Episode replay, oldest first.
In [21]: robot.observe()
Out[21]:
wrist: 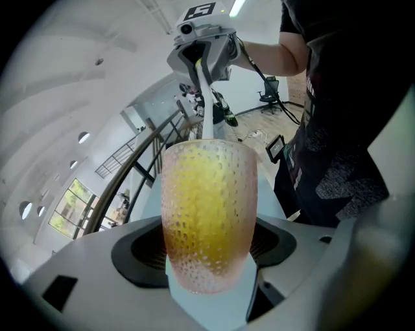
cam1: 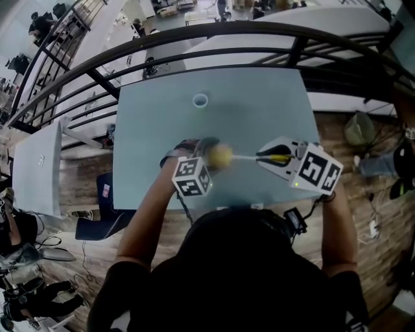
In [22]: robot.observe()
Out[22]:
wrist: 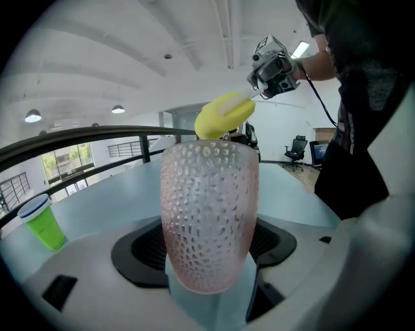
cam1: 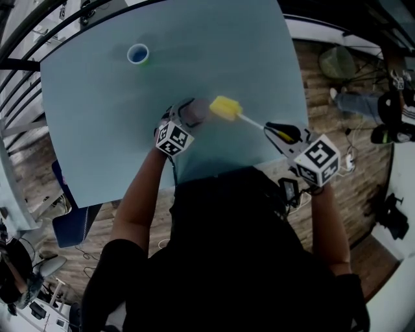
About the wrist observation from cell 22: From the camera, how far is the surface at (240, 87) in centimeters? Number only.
265.8
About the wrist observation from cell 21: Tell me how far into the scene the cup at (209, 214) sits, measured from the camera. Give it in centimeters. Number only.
6.3
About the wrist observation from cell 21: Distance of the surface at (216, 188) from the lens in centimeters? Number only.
6.5
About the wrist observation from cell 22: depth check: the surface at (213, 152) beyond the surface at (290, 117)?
No
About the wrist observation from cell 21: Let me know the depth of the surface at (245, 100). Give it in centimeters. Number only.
304.8
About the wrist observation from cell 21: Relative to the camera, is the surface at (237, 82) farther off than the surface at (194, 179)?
Yes
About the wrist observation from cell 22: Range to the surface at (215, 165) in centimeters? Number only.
6.6
